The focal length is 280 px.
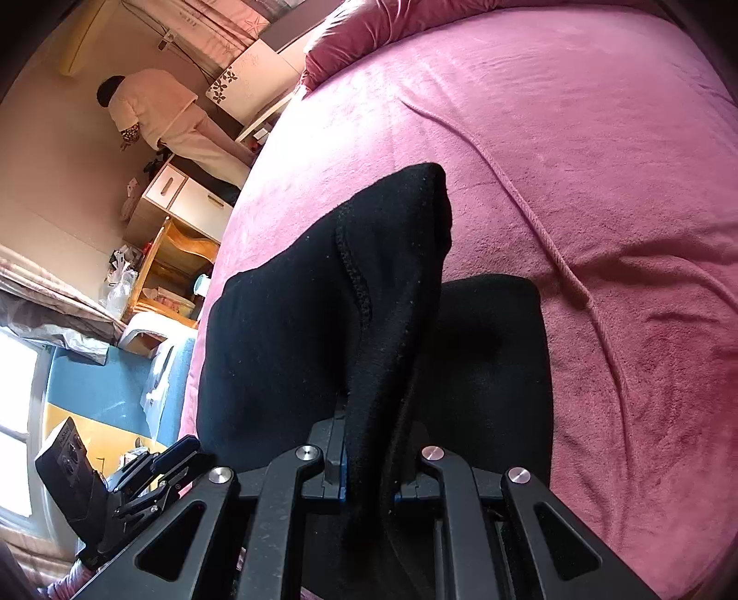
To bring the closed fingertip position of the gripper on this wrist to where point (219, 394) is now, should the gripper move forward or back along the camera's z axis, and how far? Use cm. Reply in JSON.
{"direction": "forward", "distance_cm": 6.8}

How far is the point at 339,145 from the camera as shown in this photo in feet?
1.16

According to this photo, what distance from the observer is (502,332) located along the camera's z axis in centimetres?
12.3

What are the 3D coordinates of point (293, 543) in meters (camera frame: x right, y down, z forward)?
(-0.015, 0.047, 0.046)

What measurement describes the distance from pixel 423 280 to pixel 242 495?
0.296 feet

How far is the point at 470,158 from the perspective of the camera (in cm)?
20.7

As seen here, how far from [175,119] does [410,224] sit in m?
1.68

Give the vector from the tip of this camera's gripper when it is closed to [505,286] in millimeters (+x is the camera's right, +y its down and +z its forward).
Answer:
(69, -54, 1)

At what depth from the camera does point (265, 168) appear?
20.78 inches

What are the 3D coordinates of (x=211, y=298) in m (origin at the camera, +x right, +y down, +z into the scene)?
(-0.255, -0.039, 0.420)

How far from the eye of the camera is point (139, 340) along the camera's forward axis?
111.2 centimetres

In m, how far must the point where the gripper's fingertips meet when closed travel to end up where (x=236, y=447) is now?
0.13

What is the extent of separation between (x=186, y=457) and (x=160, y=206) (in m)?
1.43

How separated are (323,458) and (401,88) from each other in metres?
0.49

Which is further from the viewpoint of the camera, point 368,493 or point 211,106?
point 211,106

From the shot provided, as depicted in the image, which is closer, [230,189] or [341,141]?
[341,141]

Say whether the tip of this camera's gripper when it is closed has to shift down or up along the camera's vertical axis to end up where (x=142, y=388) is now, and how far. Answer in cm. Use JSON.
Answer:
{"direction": "down", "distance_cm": 27.3}

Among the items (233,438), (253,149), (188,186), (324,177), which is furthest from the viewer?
(253,149)

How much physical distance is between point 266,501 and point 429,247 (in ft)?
0.32

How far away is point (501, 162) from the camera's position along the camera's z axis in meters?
0.19

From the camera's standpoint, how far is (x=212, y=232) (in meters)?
1.33

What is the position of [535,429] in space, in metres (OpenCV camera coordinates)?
(0.079, 0.050, 0.108)

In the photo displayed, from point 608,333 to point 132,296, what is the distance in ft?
4.48

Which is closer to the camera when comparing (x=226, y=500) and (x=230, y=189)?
(x=226, y=500)

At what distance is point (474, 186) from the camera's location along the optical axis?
194mm

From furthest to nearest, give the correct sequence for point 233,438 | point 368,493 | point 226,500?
point 233,438 > point 368,493 > point 226,500

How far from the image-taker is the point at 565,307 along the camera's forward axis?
139 millimetres
